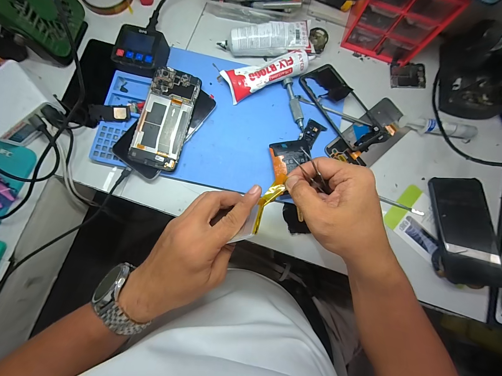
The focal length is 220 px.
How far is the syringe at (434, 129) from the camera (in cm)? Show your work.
Edges: (398, 121), (476, 135)
Real size parallel to the image plane ~ 13.7 cm
Apparent size = sqrt((476 - 398)**2 + (135 - 121)**2) = 79 px
Distance from the camera = focal length * real size / apparent size = 220 * 13.7 / 79 = 38.2 cm
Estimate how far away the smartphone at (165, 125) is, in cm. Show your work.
Edges: (181, 71), (150, 166)
Real size parallel to the image plane ~ 15.5 cm
Apparent size = sqrt((181 - 150)**2 + (166 - 71)**2) = 100 px
Distance from the camera = focal length * real size / apparent size = 220 * 15.5 / 100 = 34.1 cm
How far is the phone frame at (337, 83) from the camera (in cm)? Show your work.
Edges: (312, 70), (370, 145)
Real size parallel to the image plane ~ 16.2 cm
Apparent size = sqrt((370 - 312)**2 + (145 - 70)**2) = 95 px
Distance from the camera = focal length * real size / apparent size = 220 * 16.2 / 95 = 37.5 cm
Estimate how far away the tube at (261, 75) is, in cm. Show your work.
Edges: (230, 92), (314, 55)
Real size parallel to the image plane ~ 15.1 cm
Apparent size = sqrt((314 - 230)**2 + (92 - 55)**2) = 92 px
Distance from the camera = focal length * real size / apparent size = 220 * 15.1 / 92 = 36.1 cm
